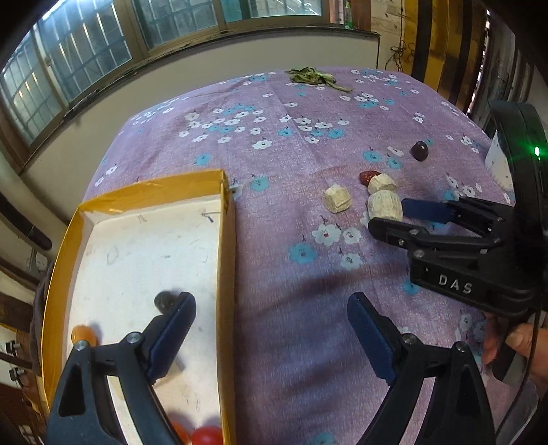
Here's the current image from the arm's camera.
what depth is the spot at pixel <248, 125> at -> It's 30 centimetres away.
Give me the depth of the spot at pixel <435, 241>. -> It's roughly 10 centimetres from the lens.
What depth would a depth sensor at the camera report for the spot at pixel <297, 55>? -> Maybe 83 centimetres.
